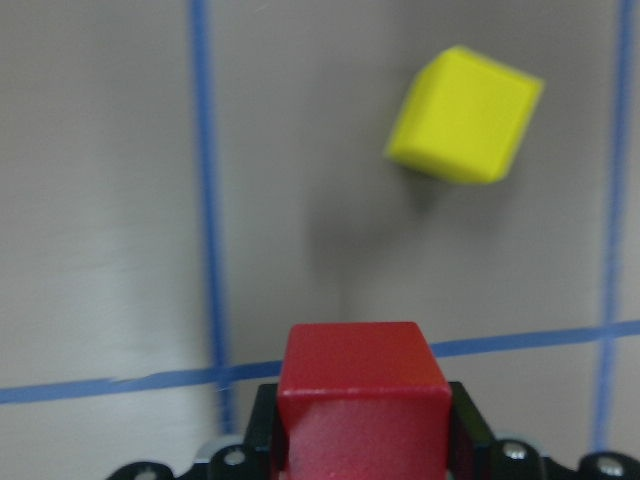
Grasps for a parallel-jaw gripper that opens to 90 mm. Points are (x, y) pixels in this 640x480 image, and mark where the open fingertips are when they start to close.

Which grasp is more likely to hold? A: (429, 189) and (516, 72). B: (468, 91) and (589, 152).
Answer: A

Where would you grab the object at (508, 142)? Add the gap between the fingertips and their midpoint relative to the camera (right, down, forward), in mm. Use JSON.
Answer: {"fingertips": [[434, 189], [488, 58]], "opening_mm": 77, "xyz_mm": [75, -64, 263]}

